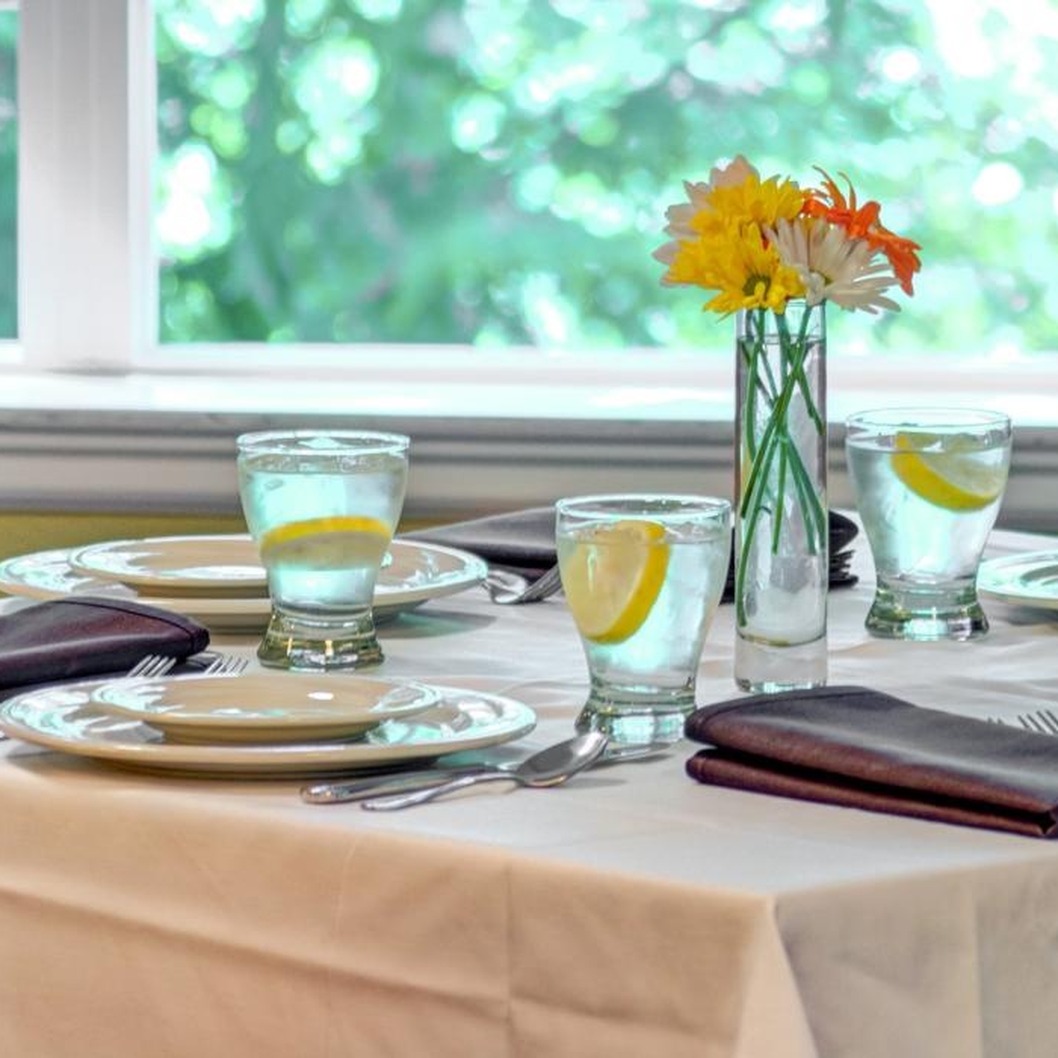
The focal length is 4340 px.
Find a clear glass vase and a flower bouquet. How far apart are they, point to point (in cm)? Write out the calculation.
Clear glass vase: pixel (782, 499), depth ≈ 228.9 cm
Flower bouquet: pixel (785, 381), depth ≈ 230.4 cm
Difference across the image ≈ 6.2 cm
Depth difference = 230.4 - 228.9 = 1.5 cm
Total distance = √(difference across the image² + depth difference²) = √(6.2² + 1.5²) = 6.4 cm
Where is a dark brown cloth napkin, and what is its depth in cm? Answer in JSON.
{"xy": [951, 765], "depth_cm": 199.0}
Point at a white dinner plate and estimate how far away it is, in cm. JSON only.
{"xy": [156, 751], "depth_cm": 204.7}
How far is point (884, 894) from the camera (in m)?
1.850
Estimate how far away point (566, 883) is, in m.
1.881
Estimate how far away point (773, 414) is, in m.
2.314
